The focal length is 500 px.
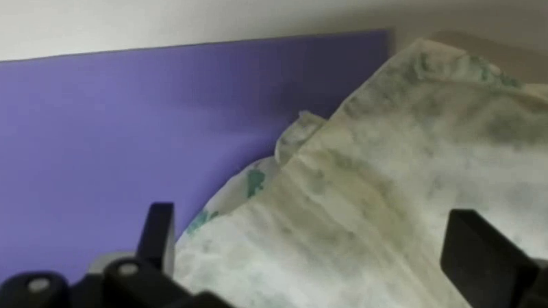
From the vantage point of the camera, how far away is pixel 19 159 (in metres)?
0.225

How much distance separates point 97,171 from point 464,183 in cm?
16.1

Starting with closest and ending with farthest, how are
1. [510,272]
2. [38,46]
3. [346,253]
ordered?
[510,272] → [346,253] → [38,46]

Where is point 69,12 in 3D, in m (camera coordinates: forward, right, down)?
(0.207, -0.087, -0.060)

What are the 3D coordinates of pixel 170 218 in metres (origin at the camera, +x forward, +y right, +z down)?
(0.141, -0.030, 0.019)

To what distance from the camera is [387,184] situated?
0.220m

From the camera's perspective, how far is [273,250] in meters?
0.186

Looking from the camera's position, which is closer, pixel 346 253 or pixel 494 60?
pixel 346 253

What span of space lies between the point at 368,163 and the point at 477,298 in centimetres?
8.2

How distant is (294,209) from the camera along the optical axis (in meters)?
0.188

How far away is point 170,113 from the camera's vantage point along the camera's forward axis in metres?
0.220

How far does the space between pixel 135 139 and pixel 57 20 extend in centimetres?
6.1

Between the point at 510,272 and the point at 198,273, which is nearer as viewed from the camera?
the point at 510,272

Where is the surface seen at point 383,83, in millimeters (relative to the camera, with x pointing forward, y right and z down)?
(214, 44, -29)

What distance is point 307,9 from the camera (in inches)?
8.28

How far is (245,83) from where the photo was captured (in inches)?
8.56

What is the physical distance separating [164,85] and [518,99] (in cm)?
14.1

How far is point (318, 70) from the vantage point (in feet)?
0.711

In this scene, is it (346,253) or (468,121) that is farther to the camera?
(468,121)

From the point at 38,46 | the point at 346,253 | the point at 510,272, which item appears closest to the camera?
the point at 510,272

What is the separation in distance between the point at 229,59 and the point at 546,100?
12.3 cm

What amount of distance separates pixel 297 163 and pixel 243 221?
1.41 inches

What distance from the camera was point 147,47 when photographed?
0.698 ft
